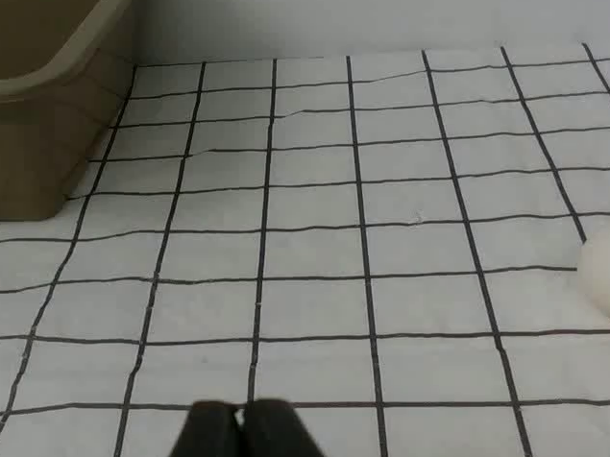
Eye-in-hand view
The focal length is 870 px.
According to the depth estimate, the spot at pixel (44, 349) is 363 mm from the camera.
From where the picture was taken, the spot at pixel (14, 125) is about 394 mm away.
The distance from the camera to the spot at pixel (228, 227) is 434 mm.
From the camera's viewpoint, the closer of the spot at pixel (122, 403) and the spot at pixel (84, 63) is the spot at pixel (122, 403).
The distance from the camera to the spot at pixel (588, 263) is 363 mm.
